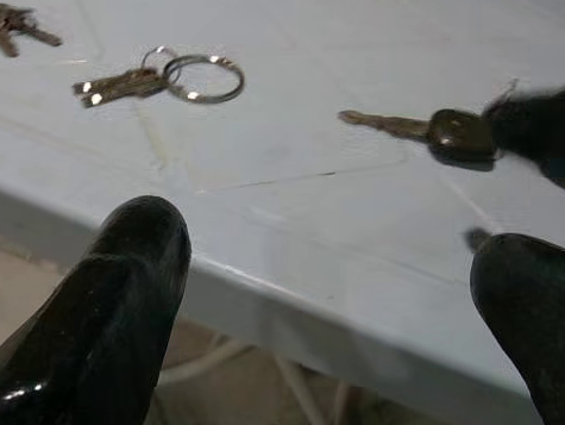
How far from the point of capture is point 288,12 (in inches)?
12.60

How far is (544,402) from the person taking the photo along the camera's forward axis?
75 millimetres

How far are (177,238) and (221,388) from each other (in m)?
0.828

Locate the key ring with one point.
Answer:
[177, 76]

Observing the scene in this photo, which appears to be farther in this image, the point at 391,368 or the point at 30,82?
the point at 30,82

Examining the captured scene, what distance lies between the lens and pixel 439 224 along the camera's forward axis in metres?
0.198

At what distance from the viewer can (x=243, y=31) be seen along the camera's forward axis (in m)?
0.293

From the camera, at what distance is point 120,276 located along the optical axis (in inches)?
2.84

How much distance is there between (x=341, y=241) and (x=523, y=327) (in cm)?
10.6

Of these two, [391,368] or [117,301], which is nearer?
[117,301]

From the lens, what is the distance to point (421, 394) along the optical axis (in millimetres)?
171

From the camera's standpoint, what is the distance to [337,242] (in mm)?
186

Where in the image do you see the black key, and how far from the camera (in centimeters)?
[445, 132], 22.8 centimeters

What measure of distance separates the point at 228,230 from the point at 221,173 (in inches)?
1.26

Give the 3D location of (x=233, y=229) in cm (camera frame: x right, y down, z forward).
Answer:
(-1.8, 0.7, 18.6)

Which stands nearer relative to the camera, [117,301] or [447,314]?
[117,301]

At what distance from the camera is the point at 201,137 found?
221 millimetres

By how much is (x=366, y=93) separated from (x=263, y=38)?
7.5 cm

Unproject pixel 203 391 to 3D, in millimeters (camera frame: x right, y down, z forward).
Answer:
(-138, 315, 857)
